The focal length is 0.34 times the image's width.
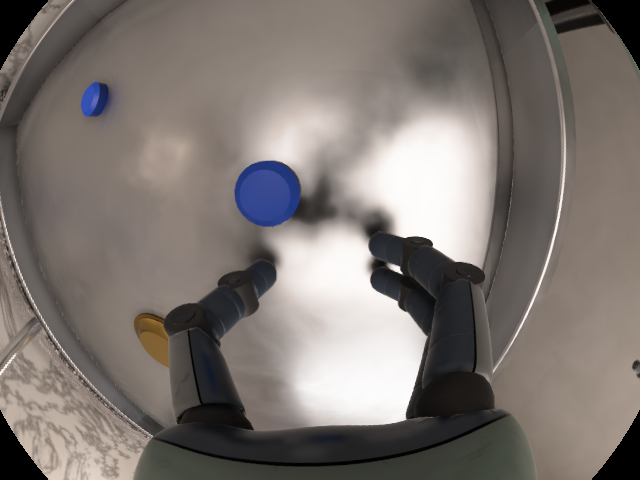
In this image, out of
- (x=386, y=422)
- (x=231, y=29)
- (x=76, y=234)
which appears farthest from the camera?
(x=386, y=422)

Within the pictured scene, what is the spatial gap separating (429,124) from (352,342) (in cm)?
16.4

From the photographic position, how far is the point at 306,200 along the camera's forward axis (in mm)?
119

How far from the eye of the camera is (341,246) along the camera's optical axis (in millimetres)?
129

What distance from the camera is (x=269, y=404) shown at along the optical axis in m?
0.204

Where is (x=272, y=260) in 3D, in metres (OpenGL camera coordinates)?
(-0.029, -0.013, -0.132)

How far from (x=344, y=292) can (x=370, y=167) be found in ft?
0.265

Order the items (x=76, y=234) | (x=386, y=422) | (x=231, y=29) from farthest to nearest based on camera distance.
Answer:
(x=386, y=422) > (x=76, y=234) > (x=231, y=29)

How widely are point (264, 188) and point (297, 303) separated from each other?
0.082 m

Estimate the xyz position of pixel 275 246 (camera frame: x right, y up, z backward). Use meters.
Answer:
(-0.027, -0.004, -0.128)

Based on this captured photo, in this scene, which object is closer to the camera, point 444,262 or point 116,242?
point 444,262

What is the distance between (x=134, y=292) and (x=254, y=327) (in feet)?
0.388

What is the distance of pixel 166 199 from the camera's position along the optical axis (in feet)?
0.377

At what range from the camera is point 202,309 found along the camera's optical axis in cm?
7.8

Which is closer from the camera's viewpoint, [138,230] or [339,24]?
[339,24]

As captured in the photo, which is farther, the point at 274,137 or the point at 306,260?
the point at 306,260

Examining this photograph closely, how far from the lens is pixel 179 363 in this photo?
51mm

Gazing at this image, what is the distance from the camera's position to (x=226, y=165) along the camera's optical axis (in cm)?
11.0

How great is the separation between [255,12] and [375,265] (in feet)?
0.583

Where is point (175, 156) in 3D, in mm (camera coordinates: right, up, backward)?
(-87, 51, -105)

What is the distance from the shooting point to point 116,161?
3.99 inches

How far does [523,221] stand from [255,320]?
21.4 cm

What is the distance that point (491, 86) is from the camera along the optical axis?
89 mm
